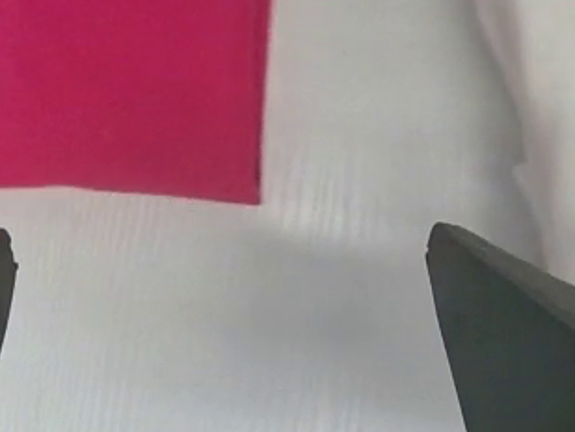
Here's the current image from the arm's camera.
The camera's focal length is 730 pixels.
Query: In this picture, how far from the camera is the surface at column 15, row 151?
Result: 29.9 centimeters or so.
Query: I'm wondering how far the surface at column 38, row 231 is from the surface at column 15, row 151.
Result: approx 3.5 centimeters
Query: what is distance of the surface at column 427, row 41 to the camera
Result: About 28.1 centimeters.
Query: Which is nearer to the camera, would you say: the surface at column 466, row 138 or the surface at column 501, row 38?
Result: Going with the surface at column 501, row 38.
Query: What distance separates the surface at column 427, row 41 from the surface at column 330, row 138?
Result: Around 5.2 centimeters, point to point.
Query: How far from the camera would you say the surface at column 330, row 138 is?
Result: The depth is 28.5 centimeters.
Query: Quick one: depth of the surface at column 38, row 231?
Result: Maybe 30.0 centimeters.
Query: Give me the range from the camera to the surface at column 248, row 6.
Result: Roughly 28.8 centimeters.
